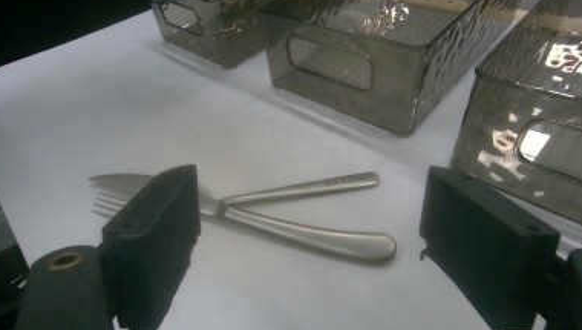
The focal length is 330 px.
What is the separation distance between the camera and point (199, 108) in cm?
32.4

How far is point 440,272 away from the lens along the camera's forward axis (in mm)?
187

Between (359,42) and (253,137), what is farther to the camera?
(253,137)

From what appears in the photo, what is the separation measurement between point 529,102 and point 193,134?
0.243m

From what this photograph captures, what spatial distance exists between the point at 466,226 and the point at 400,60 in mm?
169

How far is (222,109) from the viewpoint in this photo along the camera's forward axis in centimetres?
31.9

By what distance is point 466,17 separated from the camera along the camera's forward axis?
24.7 cm

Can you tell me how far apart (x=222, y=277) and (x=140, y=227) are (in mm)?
142

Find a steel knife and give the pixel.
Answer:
(316, 237)

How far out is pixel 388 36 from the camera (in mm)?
387

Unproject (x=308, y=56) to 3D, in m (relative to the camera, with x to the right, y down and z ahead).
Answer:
(0.014, -0.091, 0.279)

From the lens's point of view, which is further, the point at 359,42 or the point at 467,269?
the point at 359,42

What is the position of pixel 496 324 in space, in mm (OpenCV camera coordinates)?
(45, 35, 74)

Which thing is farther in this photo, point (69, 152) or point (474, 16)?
point (69, 152)

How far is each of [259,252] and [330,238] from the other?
0.044m

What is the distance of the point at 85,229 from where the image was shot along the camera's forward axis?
230mm

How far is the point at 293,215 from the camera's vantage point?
0.734ft

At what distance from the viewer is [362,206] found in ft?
0.735
